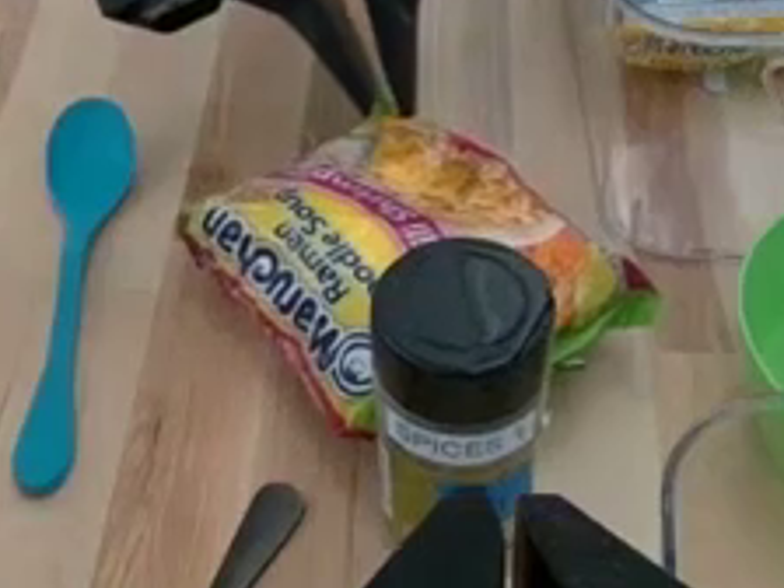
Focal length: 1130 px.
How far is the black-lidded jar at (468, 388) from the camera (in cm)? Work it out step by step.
Real size ≈ 4.1 cm
Opposite edges: (379, 388), (544, 388)
Apparent size = 544 - 379 = 165 px
Distance from the camera = focal length · real size / apparent size = 1130 · 4.1 / 165 = 28.1 cm
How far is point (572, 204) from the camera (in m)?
0.445
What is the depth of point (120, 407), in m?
0.384
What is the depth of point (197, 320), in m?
0.410
